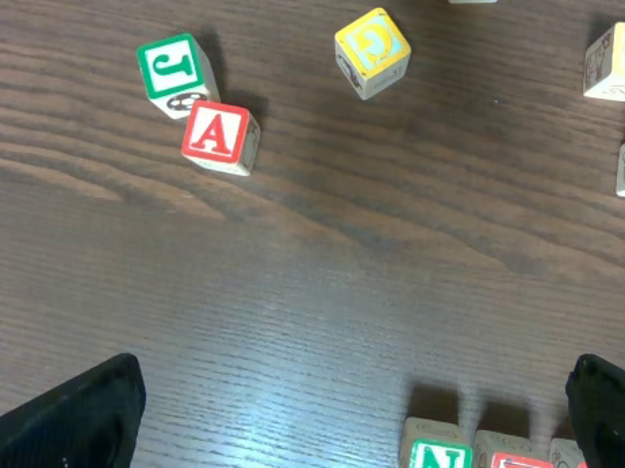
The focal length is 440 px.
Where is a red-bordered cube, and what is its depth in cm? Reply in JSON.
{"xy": [221, 138], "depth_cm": 22.3}
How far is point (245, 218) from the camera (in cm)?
25.1
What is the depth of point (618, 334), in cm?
24.5
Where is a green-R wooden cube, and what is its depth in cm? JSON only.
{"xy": [173, 60], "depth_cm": 22.6}
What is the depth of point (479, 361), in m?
0.244
